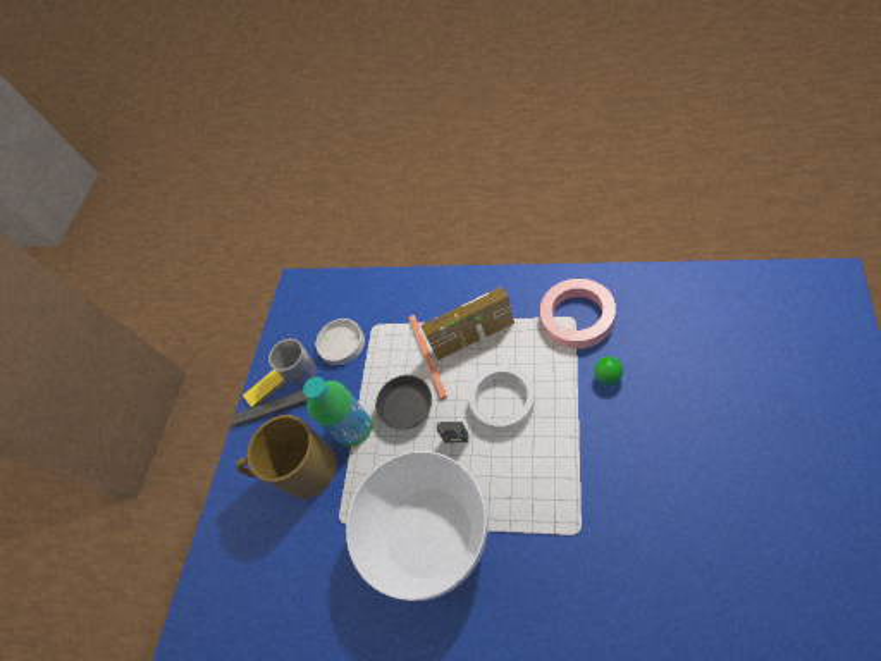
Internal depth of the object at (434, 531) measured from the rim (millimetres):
69 mm
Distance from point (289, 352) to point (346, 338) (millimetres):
96 mm
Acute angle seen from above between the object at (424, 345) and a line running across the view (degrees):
70 degrees
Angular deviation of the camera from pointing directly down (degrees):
33 degrees
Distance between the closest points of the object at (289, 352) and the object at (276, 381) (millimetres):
9 mm
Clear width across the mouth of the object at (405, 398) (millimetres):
83 mm
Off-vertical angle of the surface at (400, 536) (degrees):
90 degrees
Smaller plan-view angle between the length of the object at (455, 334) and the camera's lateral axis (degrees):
23 degrees
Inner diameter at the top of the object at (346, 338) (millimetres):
76 mm
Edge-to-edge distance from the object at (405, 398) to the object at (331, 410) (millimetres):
15 mm
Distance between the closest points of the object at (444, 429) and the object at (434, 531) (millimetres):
39 mm
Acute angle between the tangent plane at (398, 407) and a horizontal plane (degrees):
0 degrees
